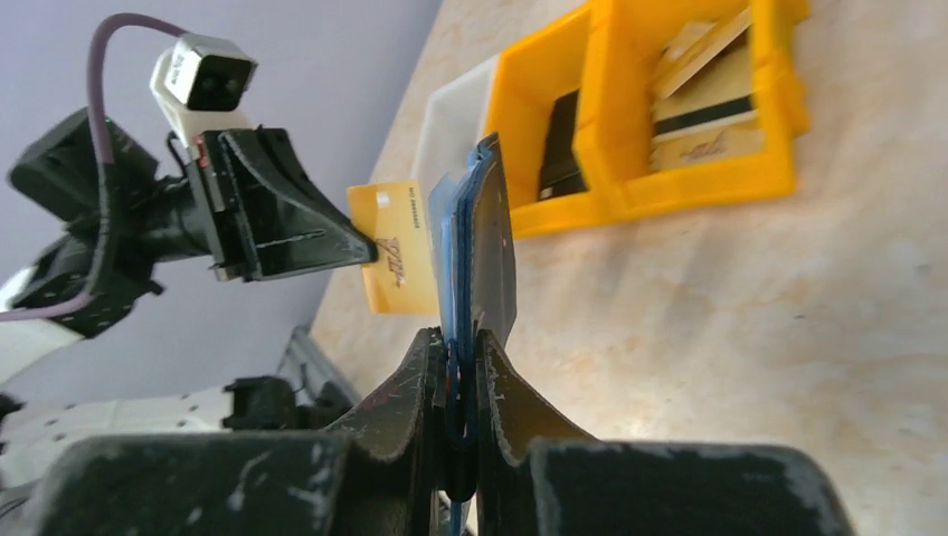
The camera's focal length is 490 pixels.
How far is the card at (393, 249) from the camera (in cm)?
31.1
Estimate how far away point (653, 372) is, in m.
0.340
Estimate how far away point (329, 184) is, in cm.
84.2
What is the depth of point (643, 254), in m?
0.375
